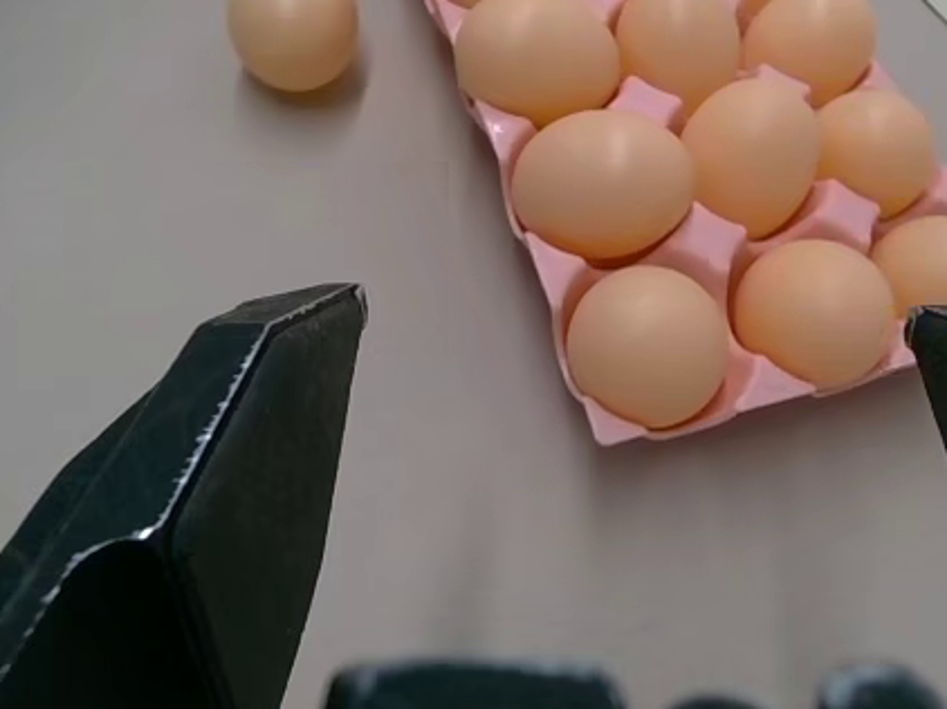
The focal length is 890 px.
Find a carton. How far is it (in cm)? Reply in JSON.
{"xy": [586, 400], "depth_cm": 20.5}
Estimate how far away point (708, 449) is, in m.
0.231
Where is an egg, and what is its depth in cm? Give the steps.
Location: (295, 16)
Opposite edges: (227, 21), (357, 21)
Span in pixels = 357 - 227 = 130 px
True span: about 3.8 cm
Distance from the camera = focal length * true span / span in pixels = 890 * 3.8 / 130 = 26.0 cm
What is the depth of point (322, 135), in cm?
27.4
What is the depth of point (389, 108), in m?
0.288
